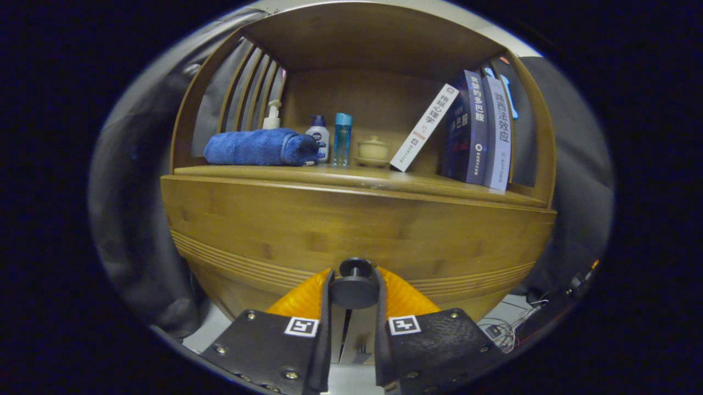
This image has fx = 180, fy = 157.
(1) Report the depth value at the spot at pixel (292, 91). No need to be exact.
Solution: 0.42 m
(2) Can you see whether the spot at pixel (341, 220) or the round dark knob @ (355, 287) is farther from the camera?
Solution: The spot at pixel (341, 220)
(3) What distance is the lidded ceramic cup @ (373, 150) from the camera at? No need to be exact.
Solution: 0.36 m
